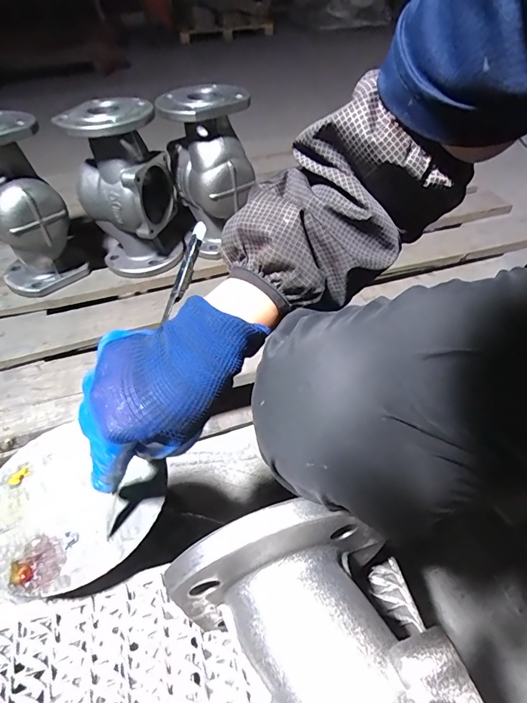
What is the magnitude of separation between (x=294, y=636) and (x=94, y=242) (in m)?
0.92

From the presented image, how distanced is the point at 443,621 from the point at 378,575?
23.6 centimetres

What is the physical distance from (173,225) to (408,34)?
2.222 feet

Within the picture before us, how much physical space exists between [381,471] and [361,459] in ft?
0.04

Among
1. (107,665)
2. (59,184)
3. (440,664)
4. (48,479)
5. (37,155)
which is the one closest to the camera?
(440,664)

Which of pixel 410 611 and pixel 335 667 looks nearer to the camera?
pixel 335 667

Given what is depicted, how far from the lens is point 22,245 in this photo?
2.200ft

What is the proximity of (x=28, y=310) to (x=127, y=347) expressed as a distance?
1.910 feet

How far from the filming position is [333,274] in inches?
11.88

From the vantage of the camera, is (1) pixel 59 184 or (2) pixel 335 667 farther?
(1) pixel 59 184

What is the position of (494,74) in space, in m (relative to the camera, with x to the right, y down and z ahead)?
(0.116, -0.140, 0.203)

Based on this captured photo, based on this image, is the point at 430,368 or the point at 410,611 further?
the point at 410,611

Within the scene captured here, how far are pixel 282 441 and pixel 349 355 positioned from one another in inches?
2.24

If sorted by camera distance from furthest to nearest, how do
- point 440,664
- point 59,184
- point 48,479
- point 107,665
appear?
point 59,184
point 48,479
point 107,665
point 440,664

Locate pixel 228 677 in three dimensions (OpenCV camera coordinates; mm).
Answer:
(-26, 243, 300)

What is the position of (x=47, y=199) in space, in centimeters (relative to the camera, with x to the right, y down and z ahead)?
(-36.2, -25.6, 67.5)

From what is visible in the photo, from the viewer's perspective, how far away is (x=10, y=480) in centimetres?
37.6

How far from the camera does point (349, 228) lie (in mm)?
300

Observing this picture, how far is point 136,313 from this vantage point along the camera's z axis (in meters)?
0.71

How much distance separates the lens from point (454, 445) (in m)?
0.20

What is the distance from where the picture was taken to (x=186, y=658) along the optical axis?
0.31 m

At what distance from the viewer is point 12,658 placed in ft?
1.03

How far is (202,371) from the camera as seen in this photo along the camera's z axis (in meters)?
0.27
